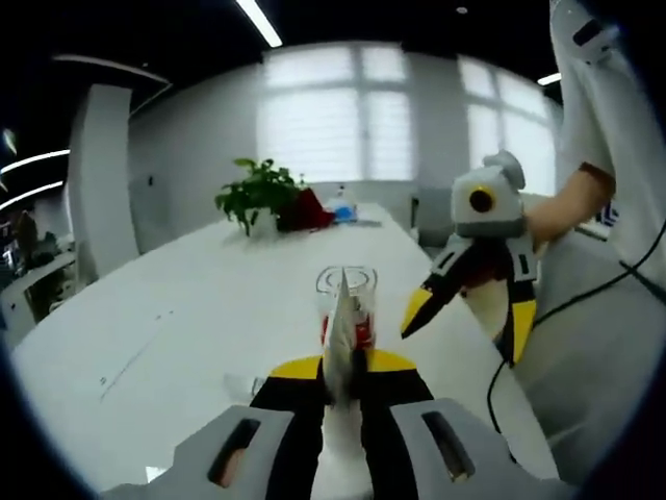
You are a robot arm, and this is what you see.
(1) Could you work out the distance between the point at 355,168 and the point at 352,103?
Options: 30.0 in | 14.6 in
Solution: 30.0 in
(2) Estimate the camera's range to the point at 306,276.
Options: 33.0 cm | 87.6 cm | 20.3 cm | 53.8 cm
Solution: 53.8 cm
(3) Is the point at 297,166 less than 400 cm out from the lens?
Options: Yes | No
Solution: Yes
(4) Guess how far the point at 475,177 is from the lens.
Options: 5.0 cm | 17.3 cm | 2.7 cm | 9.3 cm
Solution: 17.3 cm
